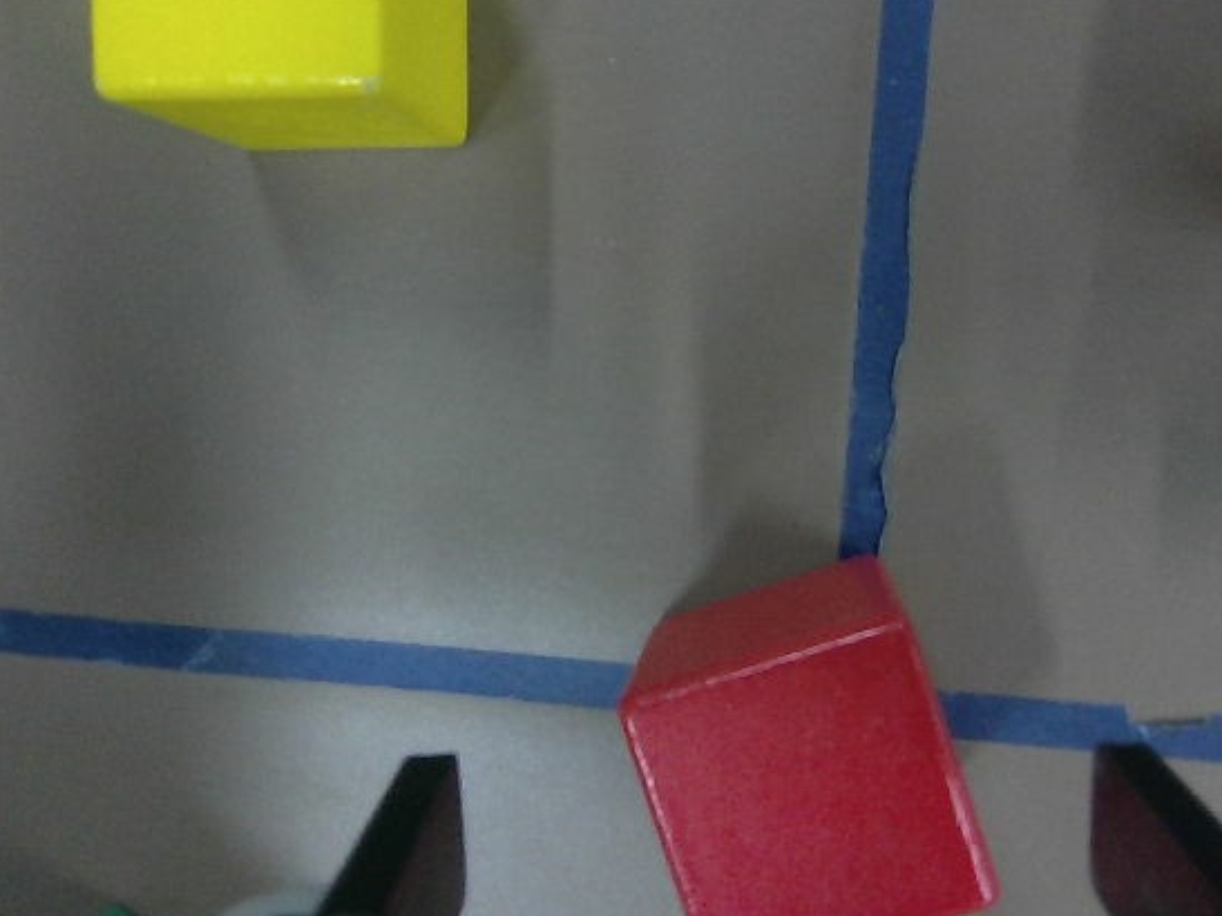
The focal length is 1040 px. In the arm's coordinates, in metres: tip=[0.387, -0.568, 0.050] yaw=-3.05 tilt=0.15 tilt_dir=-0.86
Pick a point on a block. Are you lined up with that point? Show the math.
Block: pixel (803, 758)
Spot straight below the gripper: (769, 760)
Offset right in the image ≈ 0.005 m
Offset up in the image ≈ 0.001 m
Image right, in the arm's axes = (cos(yaw), sin(yaw)) = (cos(-3.05), sin(-3.05)) = (-0.996, -0.091)
Image up, in the arm's axes = (-sin(yaw), cos(yaw)) = (0.091, -0.996)
Move = offset right × image right + offset up × image up = 0.005 × (-0.996, -0.091) + 0.001 × (0.091, -0.996) = (-0.005, -0.001) m
Goal = tip + move = (0.387, -0.568) + (-0.005, -0.001) = (0.382, -0.569) m
Distance to move = √((-0.005)² + (-0.001)²) = 0.005 m
Lined up (within 0.02 m)? 0.005 < 0.02, so yes
